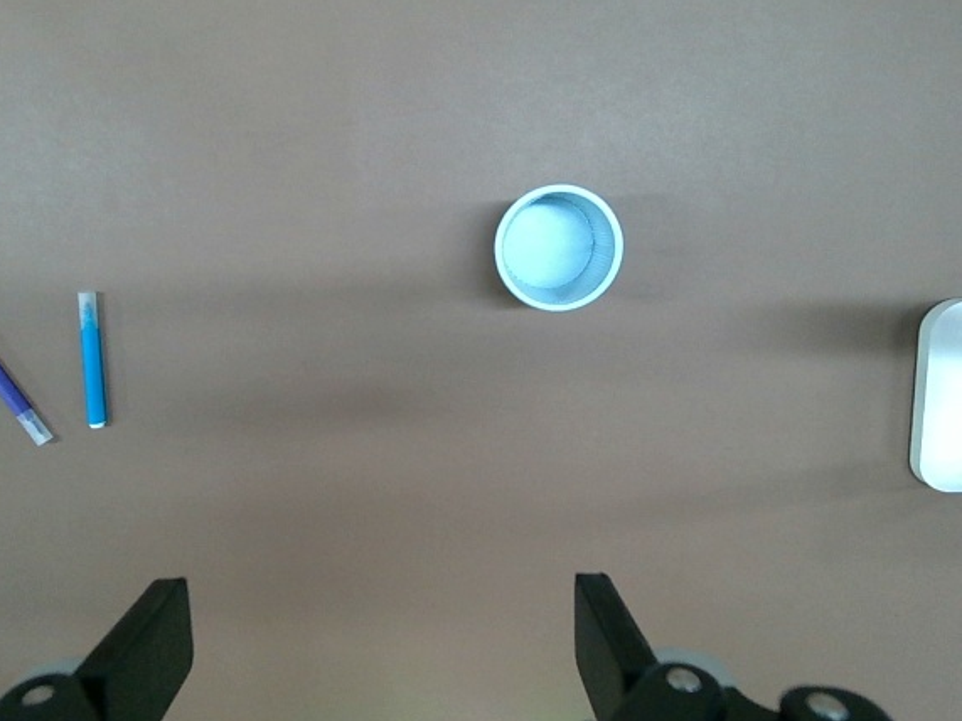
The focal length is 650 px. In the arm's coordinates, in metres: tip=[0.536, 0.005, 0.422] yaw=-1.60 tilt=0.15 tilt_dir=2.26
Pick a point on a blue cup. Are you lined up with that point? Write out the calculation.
Blue cup: pixel (560, 245)
Spot straight below the gripper: (464, 315)
Offset right in the image ≈ 0.081 m
Offset up in the image ≈ 0.061 m
Image right, in the arm's axes = (cos(yaw), sin(yaw)) = (cos(-1.60), sin(-1.60)) = (-0.029, -1.000)
Image up, in the arm's axes = (-sin(yaw), cos(yaw)) = (1.000, -0.029)
Move = offset right × image right + offset up × image up = 0.081 × (-0.029, -1.000) + 0.061 × (1.000, -0.029) = (0.059, -0.083) m
Target = tip + move = (0.536, 0.005) + (0.059, -0.083) = (0.595, -0.078) m
Length of the move = √(0.059² + (-0.083)²) = 0.102 m
Lined up (within 0.02 m)? 0.102 ≥ 0.02, so no
